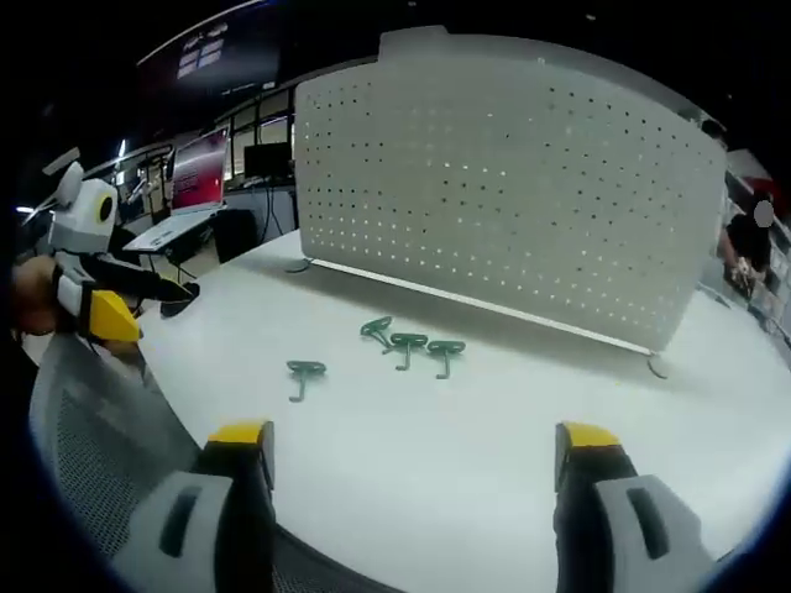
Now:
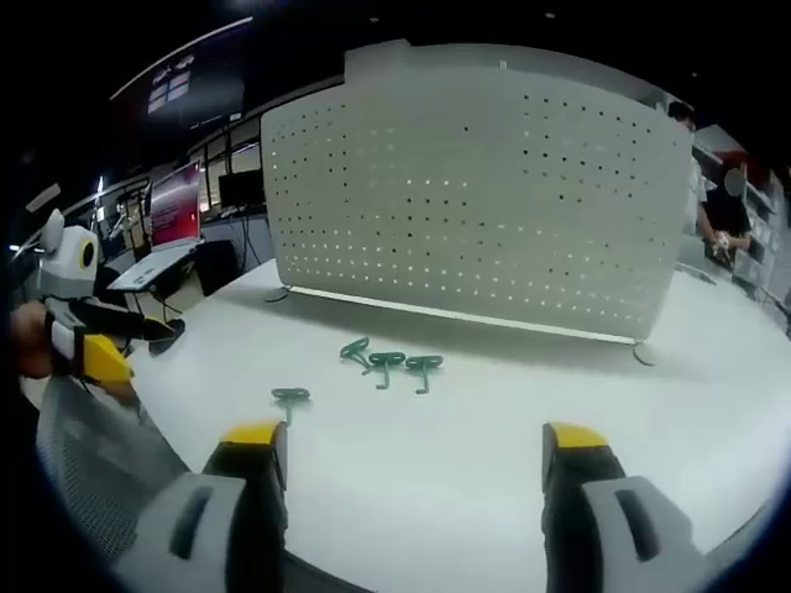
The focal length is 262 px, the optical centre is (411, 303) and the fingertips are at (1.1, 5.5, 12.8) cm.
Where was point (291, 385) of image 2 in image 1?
[308, 358]
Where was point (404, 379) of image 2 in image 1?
[425, 363]
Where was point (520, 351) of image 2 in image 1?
[542, 347]
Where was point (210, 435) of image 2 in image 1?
[218, 406]
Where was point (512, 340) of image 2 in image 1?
[534, 335]
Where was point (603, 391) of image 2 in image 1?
[617, 397]
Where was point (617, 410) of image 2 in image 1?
[628, 418]
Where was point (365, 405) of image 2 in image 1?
[382, 386]
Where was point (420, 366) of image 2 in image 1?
[443, 351]
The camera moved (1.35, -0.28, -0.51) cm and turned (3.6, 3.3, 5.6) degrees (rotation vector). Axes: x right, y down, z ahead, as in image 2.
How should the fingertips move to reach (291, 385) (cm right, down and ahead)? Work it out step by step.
Match in image 1: (308, 358)
Lens distortion: too large to triangulate
Estimated depth ≈ 28.4 cm
Right of the camera ≈ -14.6 cm
Down from the camera ≈ 10.0 cm
From the fingertips = (right, down, depth) − fingertips = (-14.6, 10.0, 28.4) − (1.1, 5.5, 12.8) = (-15.7, 4.5, 15.6) cm
Would the fingertips close on that exact spot? no
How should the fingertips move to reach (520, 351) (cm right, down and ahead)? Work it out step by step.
Match in image 1: (542, 347)
Lens distortion: small
Without the rotation = (542, 347) rotated by (-3.6, -3.3, -5.6) degrees = (529, 351)
Parallax in x = 529 − 520 = 9 px, too small to triangulate
Estimated depth ≈ 33.5 cm
Right of the camera ≈ 15.1 cm
Down from the camera ≈ 6.6 cm
From the fingertips = (right, down, depth) − fingertips = (15.1, 6.6, 33.5) − (1.1, 5.5, 12.8) = (14.0, 1.1, 20.7) cm
Would the fingertips close on that exact spot? no
